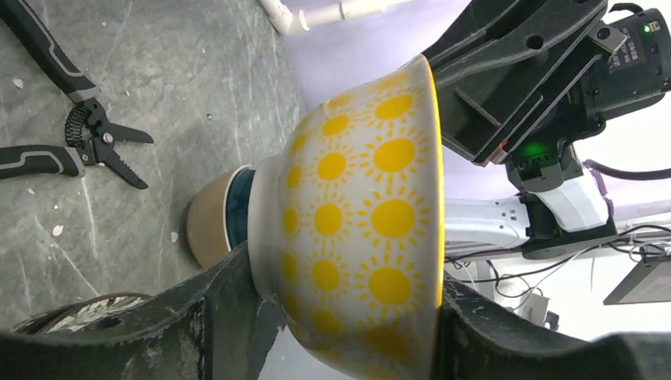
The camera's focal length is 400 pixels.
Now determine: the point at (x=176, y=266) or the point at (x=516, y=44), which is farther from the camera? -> the point at (x=176, y=266)
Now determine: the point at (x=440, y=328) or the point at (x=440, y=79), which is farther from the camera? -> the point at (x=440, y=79)
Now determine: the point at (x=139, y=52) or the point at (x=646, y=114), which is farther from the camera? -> the point at (x=646, y=114)
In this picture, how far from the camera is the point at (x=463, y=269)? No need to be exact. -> approximately 854 mm
